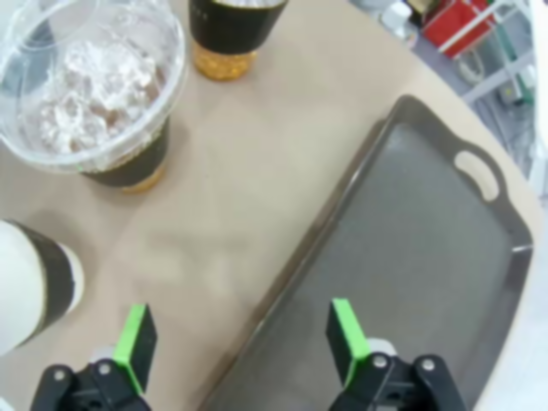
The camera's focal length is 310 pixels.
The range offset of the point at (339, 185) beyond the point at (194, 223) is 4 centimetres.
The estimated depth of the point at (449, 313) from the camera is 29 centimetres.
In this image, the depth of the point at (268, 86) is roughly 28 centimetres.
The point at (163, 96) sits 9 centimetres from the camera.
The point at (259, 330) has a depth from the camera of 21 centimetres.
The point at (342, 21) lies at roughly 32 centimetres from the camera.
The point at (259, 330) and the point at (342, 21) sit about 35 centimetres from each other.
